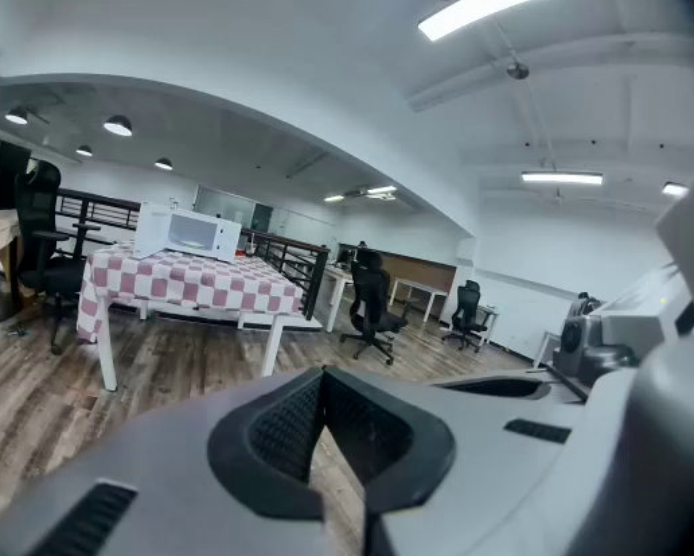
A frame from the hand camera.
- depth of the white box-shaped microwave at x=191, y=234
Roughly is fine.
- 0.99 m.
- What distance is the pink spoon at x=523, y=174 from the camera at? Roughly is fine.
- I can't find the pink spoon in this picture.
